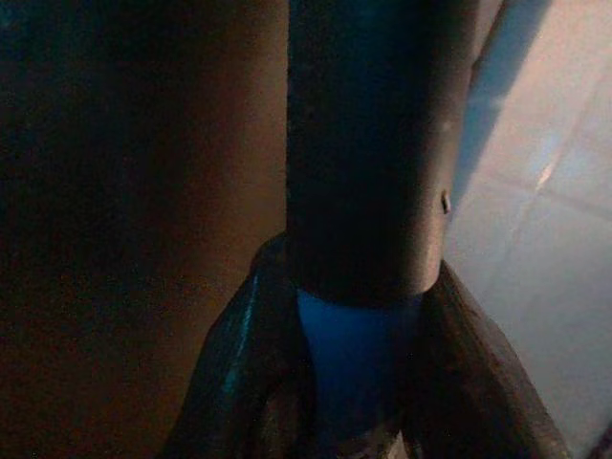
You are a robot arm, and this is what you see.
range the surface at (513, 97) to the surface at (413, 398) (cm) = 59.1
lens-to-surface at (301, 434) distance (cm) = 6.6
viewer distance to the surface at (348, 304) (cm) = 5.9
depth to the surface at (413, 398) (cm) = 6.8
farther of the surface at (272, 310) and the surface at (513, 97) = surface at (513, 97)
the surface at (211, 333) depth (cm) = 6.5
